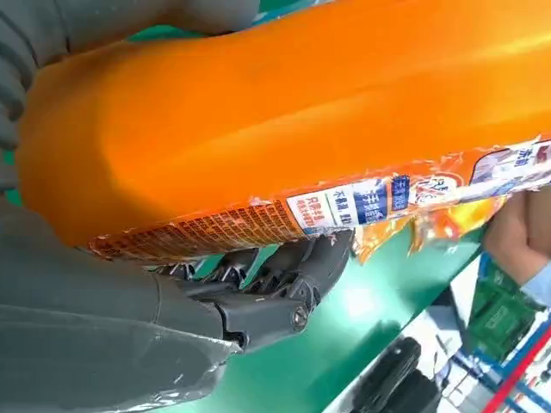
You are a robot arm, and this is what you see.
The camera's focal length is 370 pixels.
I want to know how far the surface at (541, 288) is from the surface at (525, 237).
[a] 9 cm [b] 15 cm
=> a
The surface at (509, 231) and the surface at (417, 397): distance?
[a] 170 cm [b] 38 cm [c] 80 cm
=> b
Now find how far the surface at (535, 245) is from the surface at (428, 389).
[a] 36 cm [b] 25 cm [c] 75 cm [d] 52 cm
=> a
